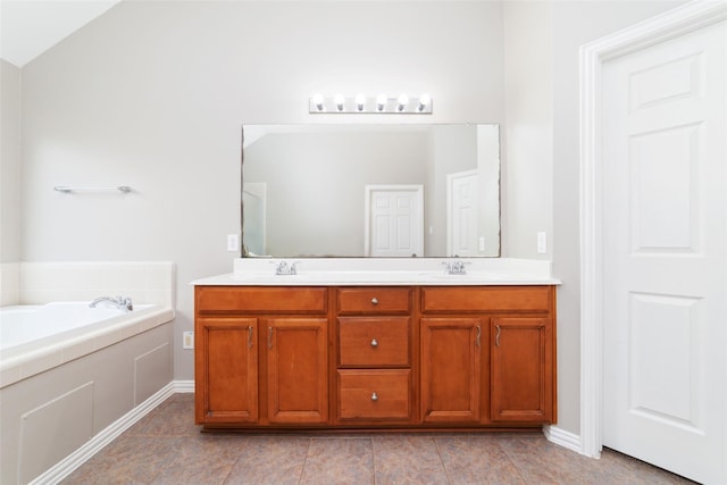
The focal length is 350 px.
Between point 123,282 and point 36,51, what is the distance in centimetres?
172

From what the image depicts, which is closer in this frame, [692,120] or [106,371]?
[692,120]

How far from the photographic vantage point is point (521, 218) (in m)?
2.24

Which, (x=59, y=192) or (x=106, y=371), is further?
(x=59, y=192)

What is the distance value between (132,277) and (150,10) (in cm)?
187

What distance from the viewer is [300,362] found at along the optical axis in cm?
186

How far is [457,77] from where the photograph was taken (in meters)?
2.48

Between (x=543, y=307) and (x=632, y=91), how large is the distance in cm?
114

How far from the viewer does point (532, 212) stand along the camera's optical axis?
2.11 meters

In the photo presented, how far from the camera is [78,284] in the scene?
2.47 meters

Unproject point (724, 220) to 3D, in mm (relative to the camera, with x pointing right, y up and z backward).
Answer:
(1521, 91, -1495)

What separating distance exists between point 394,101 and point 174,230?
70.5 inches

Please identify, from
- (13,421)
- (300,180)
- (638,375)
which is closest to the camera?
(13,421)

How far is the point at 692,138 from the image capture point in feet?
5.15

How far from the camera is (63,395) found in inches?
62.6

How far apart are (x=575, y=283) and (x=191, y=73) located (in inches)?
109

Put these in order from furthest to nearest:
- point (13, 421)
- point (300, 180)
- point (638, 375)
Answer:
point (300, 180) > point (638, 375) > point (13, 421)

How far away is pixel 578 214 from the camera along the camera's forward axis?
1.80 m

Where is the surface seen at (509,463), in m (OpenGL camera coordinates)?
(0.69, -1.05, -1.67)

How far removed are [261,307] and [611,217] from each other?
1.84 meters

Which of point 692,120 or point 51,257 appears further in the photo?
point 51,257

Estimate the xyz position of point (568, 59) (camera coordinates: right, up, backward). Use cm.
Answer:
(106, 95, -184)

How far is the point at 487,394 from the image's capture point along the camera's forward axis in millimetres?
1865
